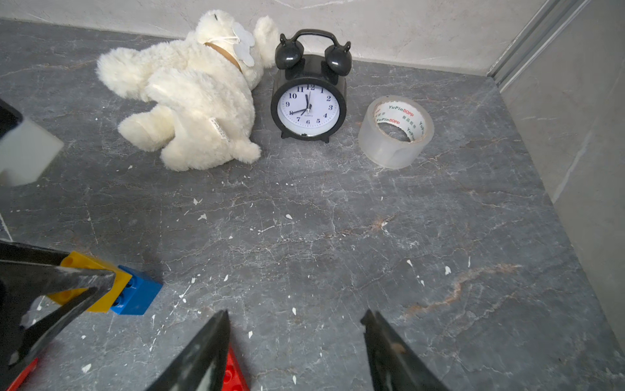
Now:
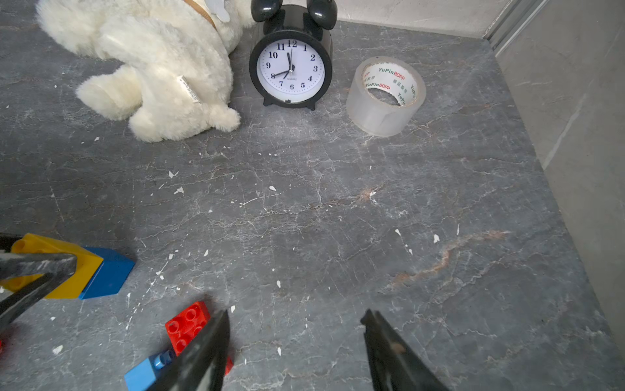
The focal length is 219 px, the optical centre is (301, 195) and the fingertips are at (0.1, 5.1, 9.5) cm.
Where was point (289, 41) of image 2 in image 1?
[307, 85]
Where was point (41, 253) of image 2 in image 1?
[89, 268]
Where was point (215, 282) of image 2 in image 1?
[234, 307]
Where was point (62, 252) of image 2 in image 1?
[104, 269]
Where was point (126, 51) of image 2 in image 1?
[168, 97]
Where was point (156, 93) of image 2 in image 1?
[189, 131]
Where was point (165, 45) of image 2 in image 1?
[202, 92]
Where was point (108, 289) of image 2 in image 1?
[135, 310]
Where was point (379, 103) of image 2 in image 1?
[389, 139]
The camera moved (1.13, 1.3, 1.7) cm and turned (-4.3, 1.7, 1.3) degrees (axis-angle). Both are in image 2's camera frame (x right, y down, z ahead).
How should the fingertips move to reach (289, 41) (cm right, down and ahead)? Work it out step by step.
In image 1: (307, 85)
Lens distortion: small, but non-square pixels can throw off triangulation
Depth: about 24.6 cm
Right of the camera: about -1.3 cm
Down from the camera: about -16.2 cm
Offset = (right, down, depth) - fingertips = (-1.3, -16.2, 24.6) - (0.1, 5.1, 9.5) = (-1.4, -21.3, 15.1) cm
If I closed now, would that point be between the fingertips? no
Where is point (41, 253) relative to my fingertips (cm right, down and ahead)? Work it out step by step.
In image 1: (89, 268)
Lens distortion: small
With the camera's turn undone = (89, 268) rotated by (4.3, -1.7, -1.3) degrees = (83, 257)
Disparity in x = 83 - 41 = 42 px
Pixels from centre = 83 - 301 = -218 px
Depth = (focal length * move right - pixels from centre * move ahead) / disparity = (219 * 1.13 - (-218) * 1.7) / 42 = (247.47 - (-370.6)) / 42 = 618.07 / 42 = 14.7 cm
Right of the camera: about -17.5 cm
Down from the camera: about 3.6 cm
Offset = (right, down, depth) - fingertips = (-17.5, 3.6, 14.7) - (0.1, 5.1, 9.5) = (-17.6, -1.5, 5.2) cm
If I closed now, would that point be between the fingertips? no
